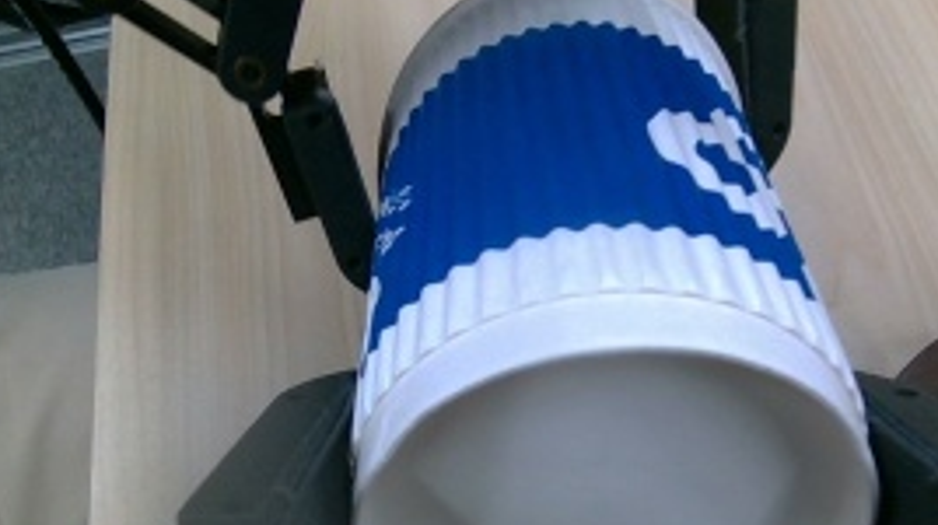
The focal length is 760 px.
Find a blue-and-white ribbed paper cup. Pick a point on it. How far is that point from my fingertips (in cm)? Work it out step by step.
Where the fingertips would meet: pixel (586, 420), depth ≈ 11.2 cm
Blue-and-white ribbed paper cup: pixel (617, 488), depth ≈ 7.8 cm
Ahead = object depth - fingertip depth = 7.8 - 11.2 = -3.4 cm
Right of the fingertips ≈ 0.1 cm
Down from the fingertips ≈ 0.5 cm
Straight-line distance = sqrt(ahead^2 + right^2 + down^2) = sqrt((-3.4)^2 + 0.1^2 + 0.5^2) = 3.4 cm
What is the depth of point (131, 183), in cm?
27.2
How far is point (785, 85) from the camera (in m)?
0.148
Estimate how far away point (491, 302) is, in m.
0.072
